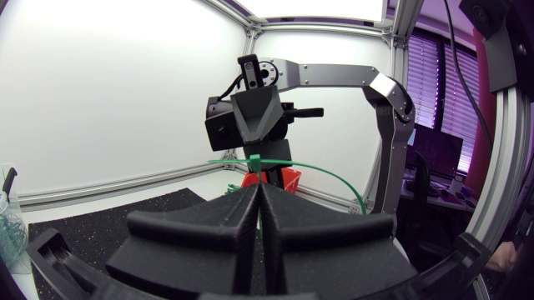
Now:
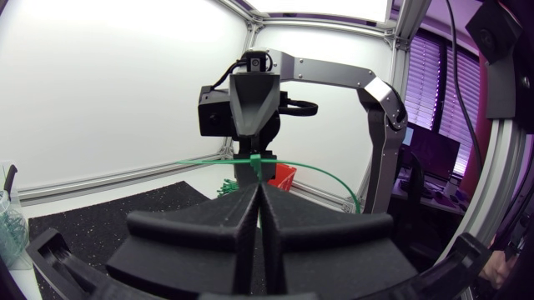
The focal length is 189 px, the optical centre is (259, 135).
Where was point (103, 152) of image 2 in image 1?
[104, 159]
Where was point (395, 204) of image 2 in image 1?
[402, 204]
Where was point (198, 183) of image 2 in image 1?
[202, 190]
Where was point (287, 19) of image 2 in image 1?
[285, 24]
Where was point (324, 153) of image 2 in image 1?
[328, 156]
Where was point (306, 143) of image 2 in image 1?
[310, 147]
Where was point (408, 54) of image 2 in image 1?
[406, 52]
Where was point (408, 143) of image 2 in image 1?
[411, 143]
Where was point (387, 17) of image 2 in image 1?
[383, 15]
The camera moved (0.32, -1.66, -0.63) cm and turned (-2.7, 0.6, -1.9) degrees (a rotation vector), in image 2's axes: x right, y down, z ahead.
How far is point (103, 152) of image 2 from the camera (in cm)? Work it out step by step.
In image 1: (104, 159)
Lens distortion: too large to triangulate
Estimated depth ≈ 46.4 cm
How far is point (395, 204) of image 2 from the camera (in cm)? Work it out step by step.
In image 1: (402, 204)
Lens distortion: too large to triangulate
Estimated depth ≈ 100.9 cm
